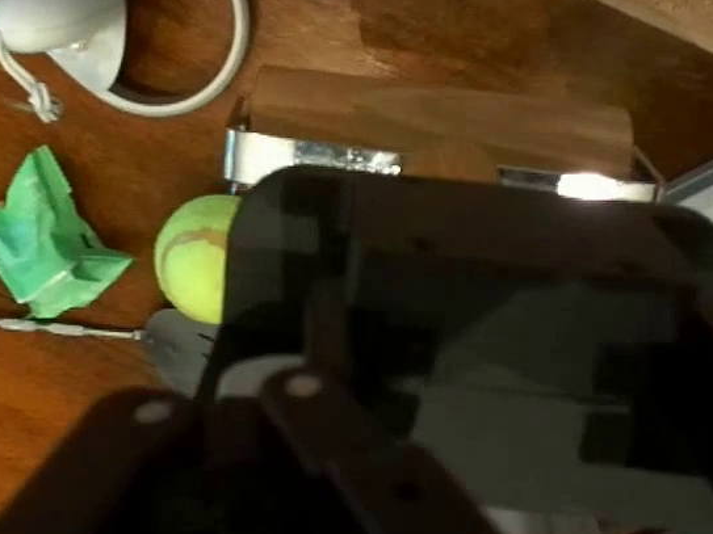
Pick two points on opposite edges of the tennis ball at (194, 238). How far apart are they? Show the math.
Actual size ≈ 5.6 cm
Edge pixels: (182, 312), (201, 196)
Size in pixels = √((201 - 182)² + (312 - 196)²) = 118 px
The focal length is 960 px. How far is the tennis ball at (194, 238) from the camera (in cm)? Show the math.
Depth = focal length · actual size / size in pixels = 960 · 5.6 / 118 = 45.6 cm
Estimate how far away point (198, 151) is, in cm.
49.4
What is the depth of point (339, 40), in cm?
47.2
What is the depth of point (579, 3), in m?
0.456
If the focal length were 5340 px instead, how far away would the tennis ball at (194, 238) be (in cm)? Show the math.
Depth = focal length · actual size / size in pixels = 5340 · 5.6 / 118 = 253.4 cm
